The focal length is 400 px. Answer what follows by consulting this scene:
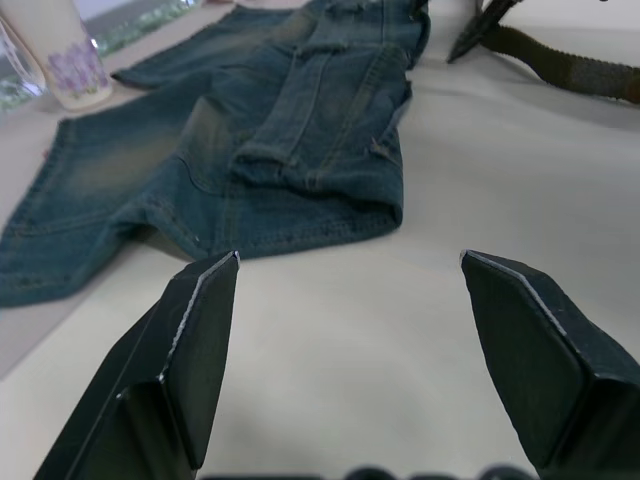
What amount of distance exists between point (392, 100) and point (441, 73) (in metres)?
0.095

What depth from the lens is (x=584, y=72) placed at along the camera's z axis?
31.5 centimetres

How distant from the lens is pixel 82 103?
0.464 metres

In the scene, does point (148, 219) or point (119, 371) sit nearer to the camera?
point (119, 371)

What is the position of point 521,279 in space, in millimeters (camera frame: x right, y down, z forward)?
(40, 8, 76)

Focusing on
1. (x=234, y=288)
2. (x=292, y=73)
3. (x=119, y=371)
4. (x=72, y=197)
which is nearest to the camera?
(x=119, y=371)

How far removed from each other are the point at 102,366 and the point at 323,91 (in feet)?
1.144

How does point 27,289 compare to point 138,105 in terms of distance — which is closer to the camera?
point 27,289

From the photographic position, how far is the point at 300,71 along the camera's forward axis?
16.39 inches

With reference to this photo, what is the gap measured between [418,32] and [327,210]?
1.006 ft

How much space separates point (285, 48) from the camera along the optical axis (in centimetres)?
47.4

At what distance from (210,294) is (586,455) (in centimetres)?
7.0

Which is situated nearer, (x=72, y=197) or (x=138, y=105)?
(x=72, y=197)

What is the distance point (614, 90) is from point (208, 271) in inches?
14.25

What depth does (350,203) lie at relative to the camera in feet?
0.846

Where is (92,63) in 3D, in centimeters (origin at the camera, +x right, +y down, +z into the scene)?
(-26.5, -20.3, 45.7)

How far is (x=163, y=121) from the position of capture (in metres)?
0.394

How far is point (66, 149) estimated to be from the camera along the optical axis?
388mm

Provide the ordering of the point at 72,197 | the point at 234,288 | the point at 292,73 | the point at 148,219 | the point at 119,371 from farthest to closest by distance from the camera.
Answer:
1. the point at 292,73
2. the point at 72,197
3. the point at 148,219
4. the point at 234,288
5. the point at 119,371

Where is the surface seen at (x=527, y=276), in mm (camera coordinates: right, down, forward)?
(41, 8, 76)

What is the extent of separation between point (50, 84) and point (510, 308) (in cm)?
53.6

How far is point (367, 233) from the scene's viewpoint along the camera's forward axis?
0.241 metres

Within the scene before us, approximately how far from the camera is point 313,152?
29.7 centimetres
